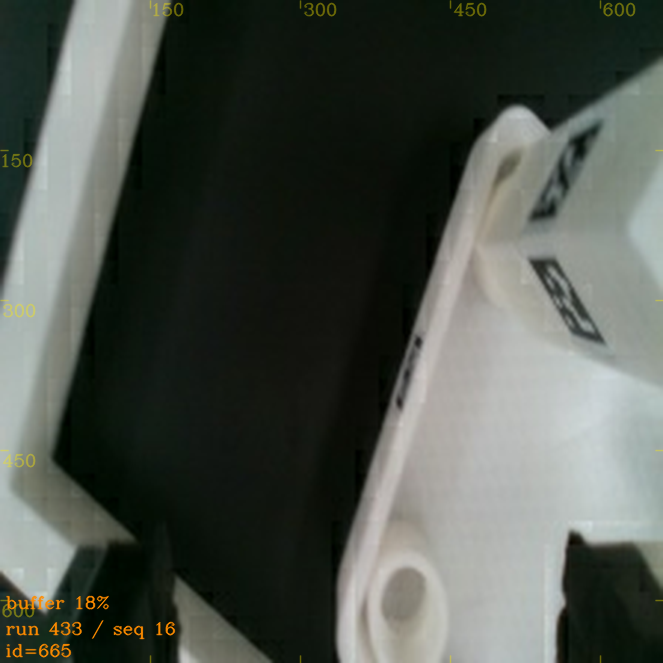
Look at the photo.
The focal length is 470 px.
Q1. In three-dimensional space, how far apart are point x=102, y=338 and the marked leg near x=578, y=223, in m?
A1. 0.204

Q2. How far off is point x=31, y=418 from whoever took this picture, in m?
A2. 0.199

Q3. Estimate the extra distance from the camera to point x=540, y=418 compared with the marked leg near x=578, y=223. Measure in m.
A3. 0.109

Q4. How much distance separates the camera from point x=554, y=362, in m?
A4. 0.221

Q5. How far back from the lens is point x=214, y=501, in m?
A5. 0.228

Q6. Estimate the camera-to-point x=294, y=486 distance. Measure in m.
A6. 0.227

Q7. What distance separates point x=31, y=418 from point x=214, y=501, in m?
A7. 0.080

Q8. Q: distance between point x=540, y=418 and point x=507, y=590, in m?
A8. 0.049

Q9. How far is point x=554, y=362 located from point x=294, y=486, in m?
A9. 0.128

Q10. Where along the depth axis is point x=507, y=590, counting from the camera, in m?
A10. 0.225

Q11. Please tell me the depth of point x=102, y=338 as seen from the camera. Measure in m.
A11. 0.224

